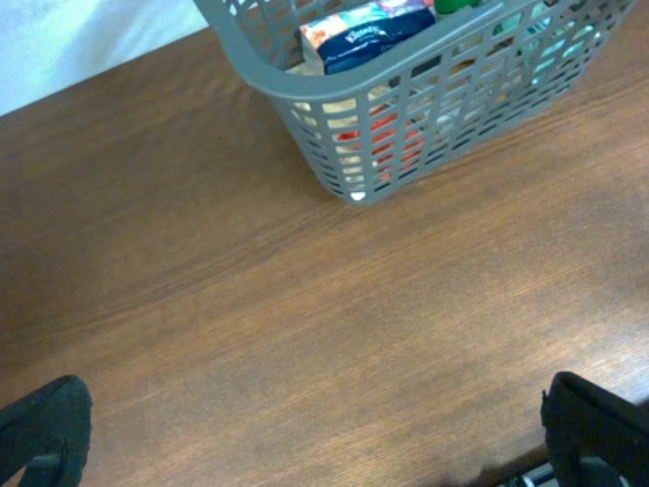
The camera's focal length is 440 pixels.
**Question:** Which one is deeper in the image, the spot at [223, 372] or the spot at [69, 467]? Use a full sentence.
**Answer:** Of the spot at [69, 467] and the spot at [223, 372], the one sitting further away is the spot at [223, 372].

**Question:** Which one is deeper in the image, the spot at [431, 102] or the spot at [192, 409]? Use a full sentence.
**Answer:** Of the spot at [192, 409] and the spot at [431, 102], the one sitting further away is the spot at [192, 409].

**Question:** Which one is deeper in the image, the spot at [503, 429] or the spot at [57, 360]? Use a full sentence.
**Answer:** Of the spot at [57, 360] and the spot at [503, 429], the one sitting further away is the spot at [57, 360].

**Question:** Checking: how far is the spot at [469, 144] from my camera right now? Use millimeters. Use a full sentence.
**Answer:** The estimated depth of the spot at [469, 144] from the camera is 534 millimeters.

